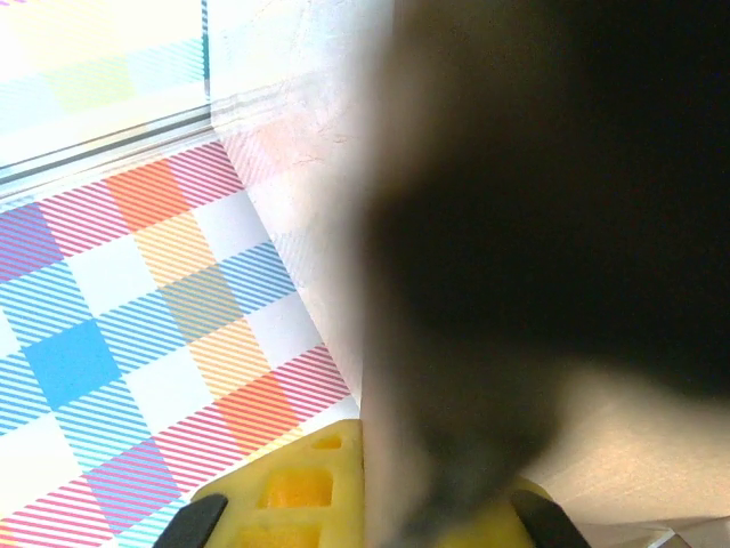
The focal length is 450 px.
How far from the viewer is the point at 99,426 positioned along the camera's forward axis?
56.6 cm

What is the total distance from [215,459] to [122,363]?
0.177 m

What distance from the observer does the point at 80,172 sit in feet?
1.988

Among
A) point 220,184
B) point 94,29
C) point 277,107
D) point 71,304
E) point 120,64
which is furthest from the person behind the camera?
point 220,184

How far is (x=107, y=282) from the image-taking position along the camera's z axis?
0.600 metres

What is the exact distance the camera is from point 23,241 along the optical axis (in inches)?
22.81

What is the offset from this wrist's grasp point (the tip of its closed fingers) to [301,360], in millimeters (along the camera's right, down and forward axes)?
(-86, 88, 562)

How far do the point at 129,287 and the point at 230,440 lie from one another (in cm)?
25.0

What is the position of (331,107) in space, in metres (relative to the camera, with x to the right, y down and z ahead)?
(-0.019, -0.112, 0.299)

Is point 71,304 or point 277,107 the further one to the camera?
point 71,304

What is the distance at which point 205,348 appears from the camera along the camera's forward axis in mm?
621

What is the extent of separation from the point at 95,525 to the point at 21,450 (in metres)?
0.128

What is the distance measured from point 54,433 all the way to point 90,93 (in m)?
0.414

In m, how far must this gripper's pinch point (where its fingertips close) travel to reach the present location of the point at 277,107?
0.346

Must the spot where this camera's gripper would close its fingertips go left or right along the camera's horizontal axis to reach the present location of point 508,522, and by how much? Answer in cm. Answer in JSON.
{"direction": "right", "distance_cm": 1.7}

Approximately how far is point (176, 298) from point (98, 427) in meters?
0.188

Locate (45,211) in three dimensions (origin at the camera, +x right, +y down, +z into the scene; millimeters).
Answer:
(-421, -85, 593)

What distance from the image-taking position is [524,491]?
6.3 cm

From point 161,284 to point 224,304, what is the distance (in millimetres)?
89

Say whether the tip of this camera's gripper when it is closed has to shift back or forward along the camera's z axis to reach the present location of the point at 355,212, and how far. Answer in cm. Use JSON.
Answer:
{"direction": "forward", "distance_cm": 24.8}

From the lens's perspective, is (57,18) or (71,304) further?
(71,304)

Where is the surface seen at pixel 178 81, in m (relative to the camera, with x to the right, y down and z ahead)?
(-0.233, -0.249, 0.572)

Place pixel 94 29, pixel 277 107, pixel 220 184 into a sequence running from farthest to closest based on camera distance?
1. pixel 220 184
2. pixel 94 29
3. pixel 277 107

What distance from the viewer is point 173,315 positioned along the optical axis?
617 millimetres

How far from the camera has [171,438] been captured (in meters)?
0.587

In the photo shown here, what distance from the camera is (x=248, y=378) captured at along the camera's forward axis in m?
0.630

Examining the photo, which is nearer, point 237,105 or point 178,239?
point 237,105
